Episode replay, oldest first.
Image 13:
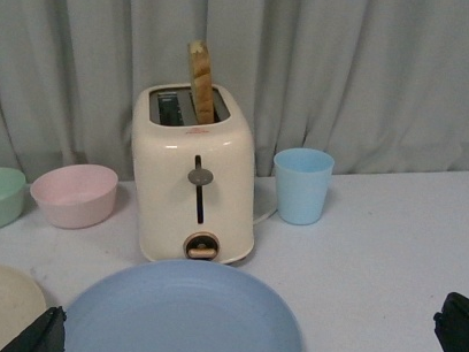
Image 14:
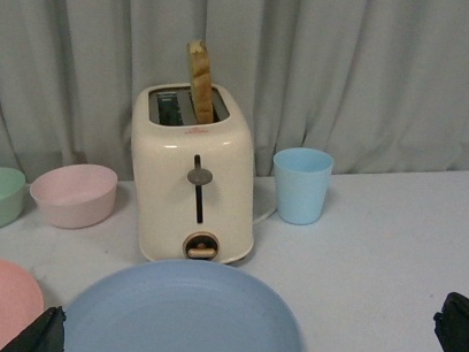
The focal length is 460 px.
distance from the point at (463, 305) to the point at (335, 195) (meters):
0.610
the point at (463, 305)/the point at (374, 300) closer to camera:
point at (463, 305)
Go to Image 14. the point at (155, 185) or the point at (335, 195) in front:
point at (155, 185)
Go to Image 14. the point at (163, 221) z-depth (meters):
0.482
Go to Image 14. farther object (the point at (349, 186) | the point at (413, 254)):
point at (349, 186)
